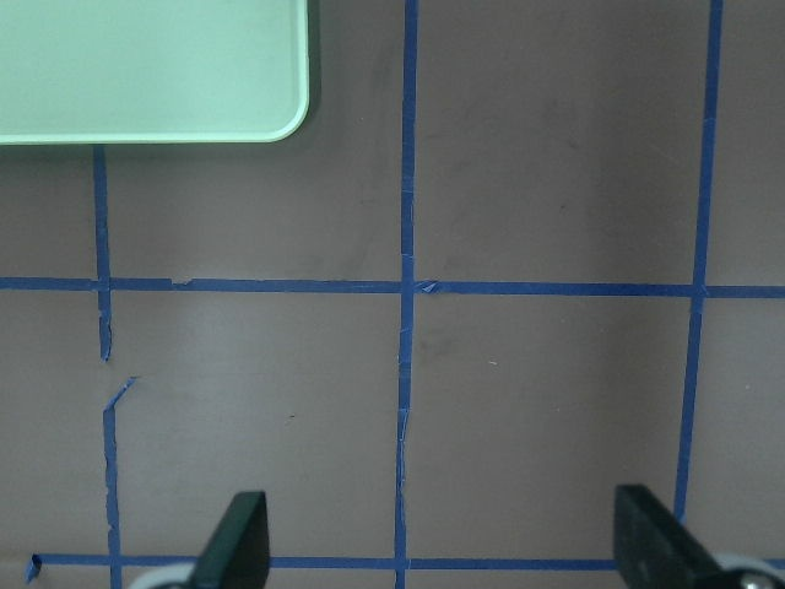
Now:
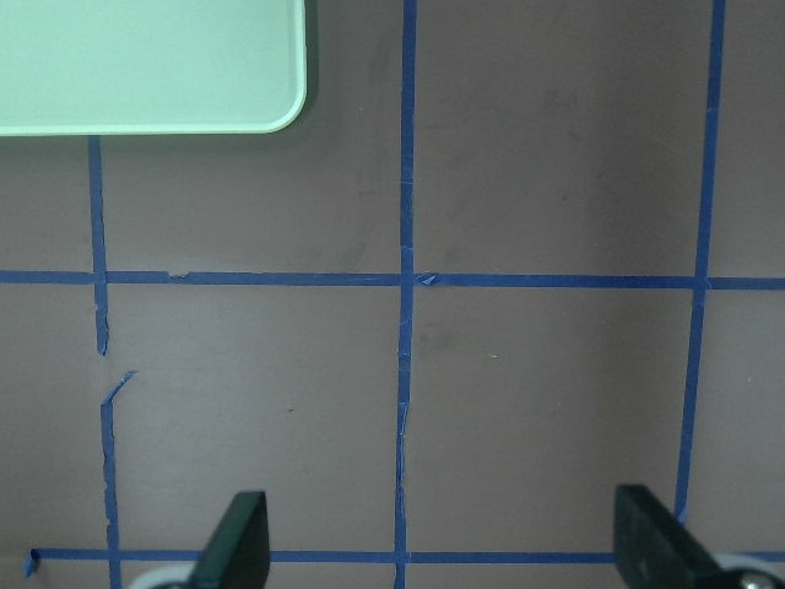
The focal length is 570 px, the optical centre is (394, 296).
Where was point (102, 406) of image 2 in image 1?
[104, 412]
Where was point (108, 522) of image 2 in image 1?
[109, 527]
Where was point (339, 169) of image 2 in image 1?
[340, 178]
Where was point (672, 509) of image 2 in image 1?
[672, 510]
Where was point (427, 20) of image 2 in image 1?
[428, 31]
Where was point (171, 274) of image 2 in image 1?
[174, 281]
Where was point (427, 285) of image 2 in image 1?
[427, 292]
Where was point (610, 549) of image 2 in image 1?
[610, 552]
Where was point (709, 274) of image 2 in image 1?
[707, 282]
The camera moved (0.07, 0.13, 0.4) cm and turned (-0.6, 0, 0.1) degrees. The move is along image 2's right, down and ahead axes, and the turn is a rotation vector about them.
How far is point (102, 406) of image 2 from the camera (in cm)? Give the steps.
Same point in image 1: (104, 412)
Lens distortion: small
With the camera's turn undone = (104, 412) rotated by (0.6, 0, -0.1) degrees = (105, 406)
Disparity in x = 105 - 102 = 3 px, too small to triangulate
Depth ≈ 46.7 cm
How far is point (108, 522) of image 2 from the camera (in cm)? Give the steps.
Same point in image 1: (109, 527)
Lens distortion: small
With the camera's turn undone = (109, 527) rotated by (0.6, 0, -0.1) degrees = (111, 521)
Disparity in x = 111 - 108 = 3 px, too small to triangulate
Depth ≈ 48.2 cm
